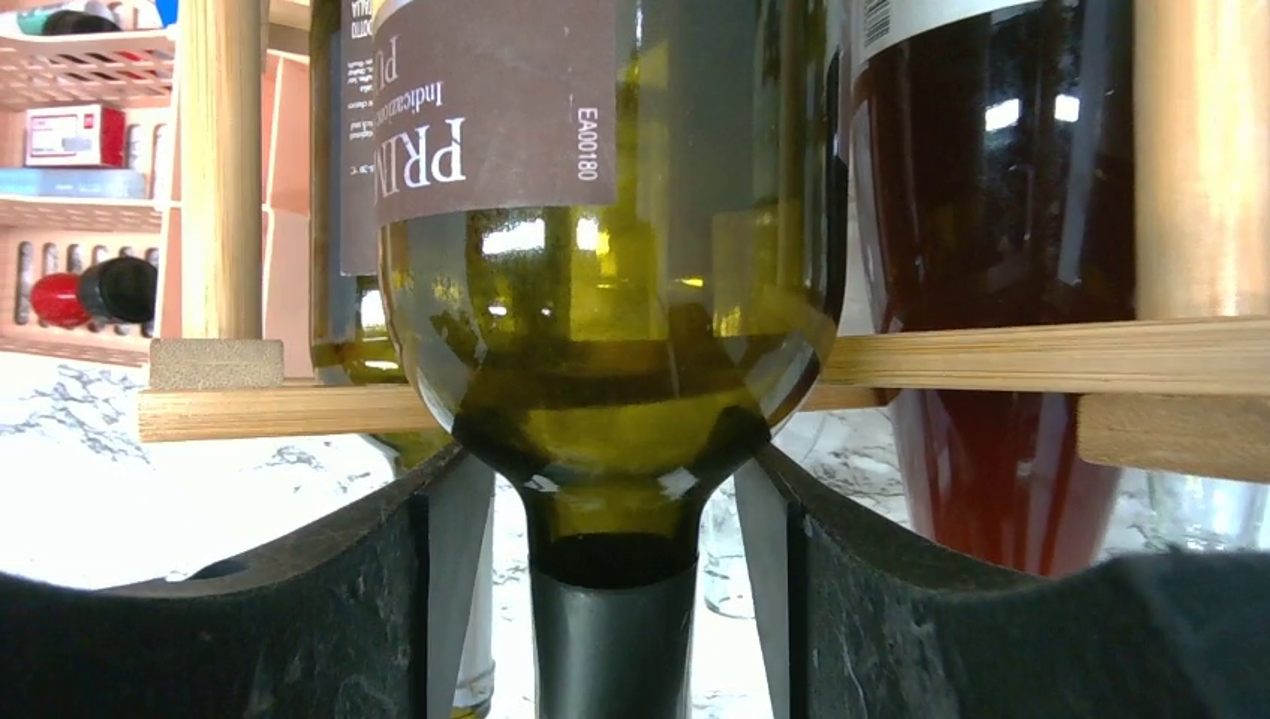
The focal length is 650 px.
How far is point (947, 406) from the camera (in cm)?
15.1
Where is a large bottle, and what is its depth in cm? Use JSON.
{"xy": [993, 78], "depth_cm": 12.6}
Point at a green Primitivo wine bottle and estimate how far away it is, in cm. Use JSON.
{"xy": [610, 165], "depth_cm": 8.0}
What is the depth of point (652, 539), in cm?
10.3
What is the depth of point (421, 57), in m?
0.082
